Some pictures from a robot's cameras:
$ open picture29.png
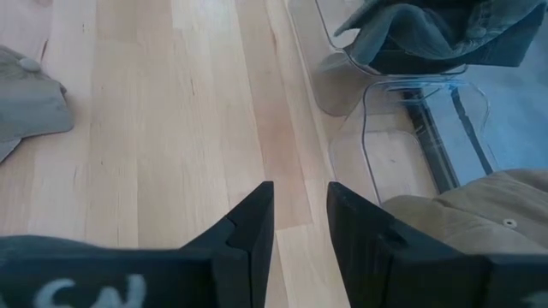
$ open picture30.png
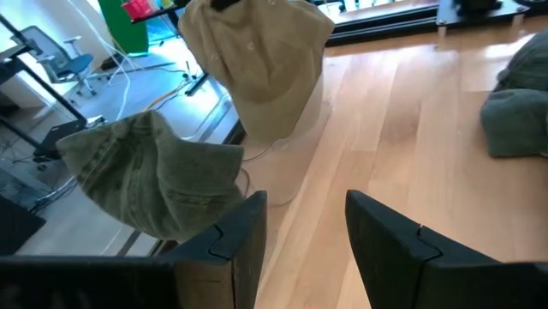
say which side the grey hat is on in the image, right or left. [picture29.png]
left

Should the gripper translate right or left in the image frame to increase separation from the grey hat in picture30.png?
left

